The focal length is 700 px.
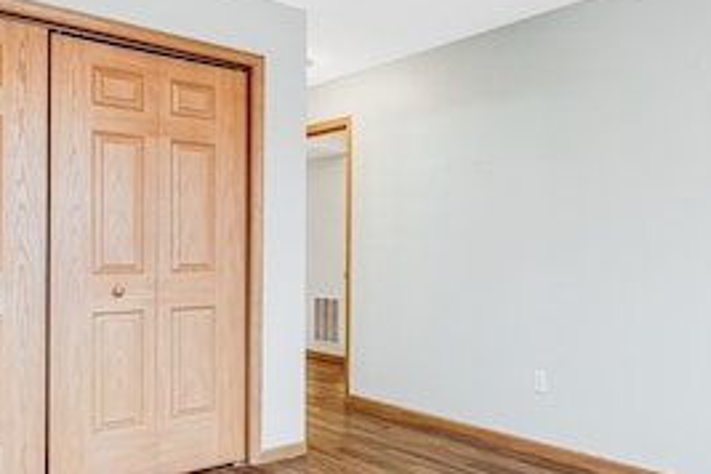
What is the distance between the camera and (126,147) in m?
3.29

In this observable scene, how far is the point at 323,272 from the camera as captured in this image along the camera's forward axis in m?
7.17

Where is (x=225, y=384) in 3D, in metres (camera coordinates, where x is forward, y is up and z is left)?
(3.57, -0.74, 0.61)

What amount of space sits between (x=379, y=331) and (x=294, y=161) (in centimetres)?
153

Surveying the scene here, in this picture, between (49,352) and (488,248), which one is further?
(488,248)

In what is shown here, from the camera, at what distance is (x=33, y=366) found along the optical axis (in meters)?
3.07

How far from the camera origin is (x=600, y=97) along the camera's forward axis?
343 cm

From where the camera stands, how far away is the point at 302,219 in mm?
3800

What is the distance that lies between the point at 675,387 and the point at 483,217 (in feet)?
4.84

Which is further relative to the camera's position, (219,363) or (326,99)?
(326,99)

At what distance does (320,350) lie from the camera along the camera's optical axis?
7050 millimetres

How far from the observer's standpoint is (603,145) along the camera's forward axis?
3.41 m

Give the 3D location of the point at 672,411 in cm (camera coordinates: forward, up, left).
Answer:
(307, -81, -149)

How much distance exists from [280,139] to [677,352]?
222 centimetres

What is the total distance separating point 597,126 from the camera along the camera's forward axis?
3441 mm

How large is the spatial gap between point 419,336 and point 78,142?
2.29 meters

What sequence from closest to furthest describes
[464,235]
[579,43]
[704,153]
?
[704,153] → [579,43] → [464,235]

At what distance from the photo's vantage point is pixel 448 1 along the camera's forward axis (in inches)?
143

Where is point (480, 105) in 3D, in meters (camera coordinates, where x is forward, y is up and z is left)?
(4.10, 0.78, -0.77)

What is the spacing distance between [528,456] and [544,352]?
564mm

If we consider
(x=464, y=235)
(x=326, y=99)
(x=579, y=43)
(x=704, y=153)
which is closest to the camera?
(x=704, y=153)

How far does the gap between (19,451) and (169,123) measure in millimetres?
1523
